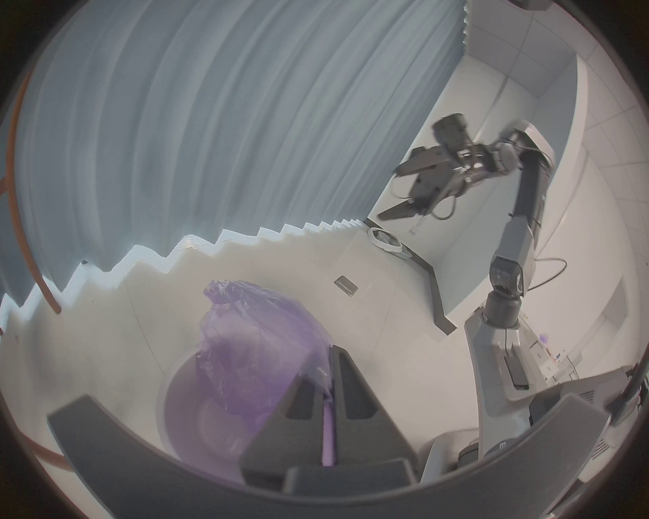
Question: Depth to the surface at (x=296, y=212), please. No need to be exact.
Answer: 42 inches

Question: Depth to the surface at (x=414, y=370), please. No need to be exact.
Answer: 25 inches

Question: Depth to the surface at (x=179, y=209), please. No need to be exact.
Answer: 19 inches

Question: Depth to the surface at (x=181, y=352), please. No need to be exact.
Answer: 14 inches

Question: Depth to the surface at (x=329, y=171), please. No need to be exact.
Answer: 40 inches

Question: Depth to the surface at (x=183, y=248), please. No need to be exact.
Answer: 24 inches

